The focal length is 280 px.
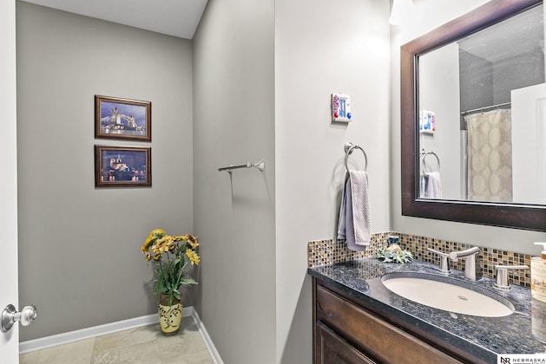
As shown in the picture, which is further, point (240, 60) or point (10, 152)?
point (240, 60)

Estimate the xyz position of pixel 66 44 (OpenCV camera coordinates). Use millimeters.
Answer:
(-1659, -1104, 2248)

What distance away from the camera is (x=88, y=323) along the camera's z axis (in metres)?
2.31

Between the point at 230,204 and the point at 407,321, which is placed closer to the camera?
the point at 407,321

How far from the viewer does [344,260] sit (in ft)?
4.41

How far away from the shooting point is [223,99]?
1.85 metres

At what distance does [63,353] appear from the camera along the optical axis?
210cm

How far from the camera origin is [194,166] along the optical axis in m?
2.68

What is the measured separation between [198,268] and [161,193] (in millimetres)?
763

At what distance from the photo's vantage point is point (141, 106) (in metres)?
2.50

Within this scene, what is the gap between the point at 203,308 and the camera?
236cm

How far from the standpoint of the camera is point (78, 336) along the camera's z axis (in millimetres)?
2265

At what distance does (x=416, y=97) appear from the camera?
1.44 metres

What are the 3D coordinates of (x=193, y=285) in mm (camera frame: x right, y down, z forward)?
(-761, 988, 2674)

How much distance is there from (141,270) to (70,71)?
177 cm

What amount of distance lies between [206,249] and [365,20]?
1.92m

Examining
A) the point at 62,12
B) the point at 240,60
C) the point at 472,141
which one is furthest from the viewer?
the point at 62,12

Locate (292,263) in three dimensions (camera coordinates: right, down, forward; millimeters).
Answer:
(83, 358, 1230)

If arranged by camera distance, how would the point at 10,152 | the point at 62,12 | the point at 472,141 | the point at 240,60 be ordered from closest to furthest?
the point at 10,152 → the point at 472,141 → the point at 240,60 → the point at 62,12

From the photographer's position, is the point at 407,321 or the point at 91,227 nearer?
the point at 407,321

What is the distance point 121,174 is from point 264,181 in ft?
5.52

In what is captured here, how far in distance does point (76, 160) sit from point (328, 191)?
210 cm

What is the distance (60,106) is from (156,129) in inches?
28.5
